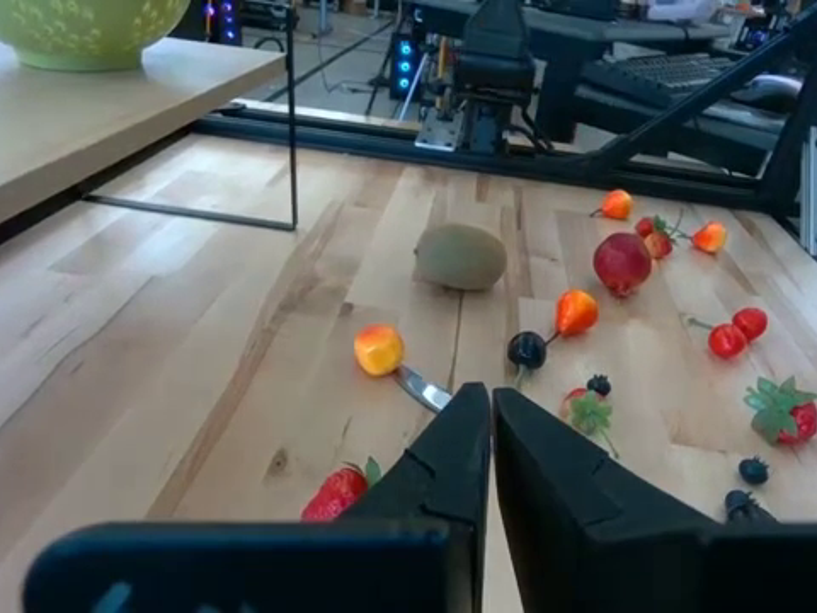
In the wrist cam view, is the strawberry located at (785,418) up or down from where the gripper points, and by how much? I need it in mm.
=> 115 mm down
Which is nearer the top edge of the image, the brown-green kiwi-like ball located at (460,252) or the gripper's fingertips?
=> the brown-green kiwi-like ball located at (460,252)
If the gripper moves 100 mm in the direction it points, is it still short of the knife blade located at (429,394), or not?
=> yes
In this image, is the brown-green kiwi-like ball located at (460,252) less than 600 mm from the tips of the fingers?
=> yes
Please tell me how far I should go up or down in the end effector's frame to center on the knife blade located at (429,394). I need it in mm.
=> 104 mm down
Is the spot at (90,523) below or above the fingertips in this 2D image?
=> below
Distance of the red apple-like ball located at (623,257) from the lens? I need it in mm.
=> 448 mm
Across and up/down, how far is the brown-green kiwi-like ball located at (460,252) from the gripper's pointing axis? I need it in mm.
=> 4 mm right / 46 mm down
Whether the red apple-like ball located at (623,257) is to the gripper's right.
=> yes
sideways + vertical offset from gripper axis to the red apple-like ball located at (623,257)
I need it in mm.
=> 137 mm right / 56 mm down
